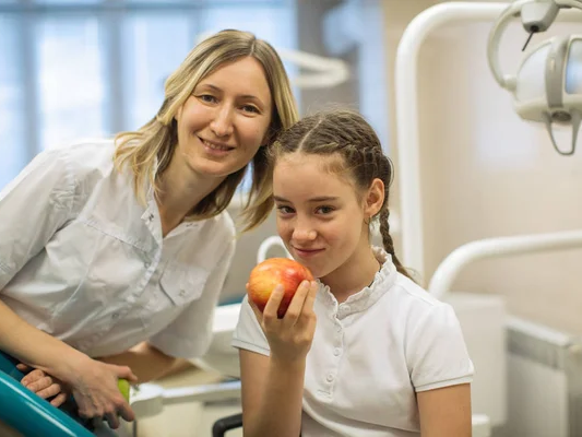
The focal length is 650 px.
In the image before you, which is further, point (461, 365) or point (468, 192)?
point (468, 192)

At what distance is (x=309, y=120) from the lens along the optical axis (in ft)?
3.29

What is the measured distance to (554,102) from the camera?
3.93 ft

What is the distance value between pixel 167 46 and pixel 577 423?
8.12 ft

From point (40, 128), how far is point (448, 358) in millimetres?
2745

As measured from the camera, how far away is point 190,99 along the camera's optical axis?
44.3 inches

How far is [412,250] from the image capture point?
4.39 feet

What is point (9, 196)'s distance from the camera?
1.14 meters

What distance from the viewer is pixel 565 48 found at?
119 cm

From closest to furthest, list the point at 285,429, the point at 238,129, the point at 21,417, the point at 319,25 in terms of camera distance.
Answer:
1. the point at 21,417
2. the point at 285,429
3. the point at 238,129
4. the point at 319,25

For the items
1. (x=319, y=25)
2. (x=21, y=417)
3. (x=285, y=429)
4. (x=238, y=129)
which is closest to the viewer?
(x=21, y=417)

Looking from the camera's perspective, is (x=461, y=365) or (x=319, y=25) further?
(x=319, y=25)

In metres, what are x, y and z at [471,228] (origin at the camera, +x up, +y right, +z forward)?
(-0.04, 0.77, 2.77)

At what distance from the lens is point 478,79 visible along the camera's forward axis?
2671 millimetres

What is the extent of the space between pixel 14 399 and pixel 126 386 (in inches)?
19.9

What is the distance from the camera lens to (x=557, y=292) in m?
2.21

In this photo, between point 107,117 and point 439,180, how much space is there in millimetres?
1652

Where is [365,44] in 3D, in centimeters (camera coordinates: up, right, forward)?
(86, 37, 318)

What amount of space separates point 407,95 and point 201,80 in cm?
44

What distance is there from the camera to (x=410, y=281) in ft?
3.36

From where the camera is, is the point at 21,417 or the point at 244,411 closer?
the point at 21,417

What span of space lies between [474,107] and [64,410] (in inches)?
83.2

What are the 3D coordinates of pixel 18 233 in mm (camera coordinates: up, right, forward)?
(-26, -482, 1144)
